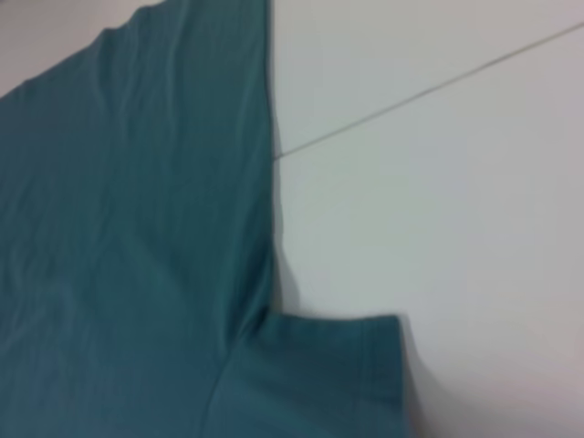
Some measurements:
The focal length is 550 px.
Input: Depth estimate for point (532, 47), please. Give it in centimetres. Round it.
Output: 34 centimetres
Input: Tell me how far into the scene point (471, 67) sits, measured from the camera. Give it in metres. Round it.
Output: 0.36 metres
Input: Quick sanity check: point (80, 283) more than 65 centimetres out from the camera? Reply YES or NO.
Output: NO
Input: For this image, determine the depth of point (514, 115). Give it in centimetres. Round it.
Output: 32 centimetres
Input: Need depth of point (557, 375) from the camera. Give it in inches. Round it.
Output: 10 inches
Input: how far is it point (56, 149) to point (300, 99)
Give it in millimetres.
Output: 297 millimetres
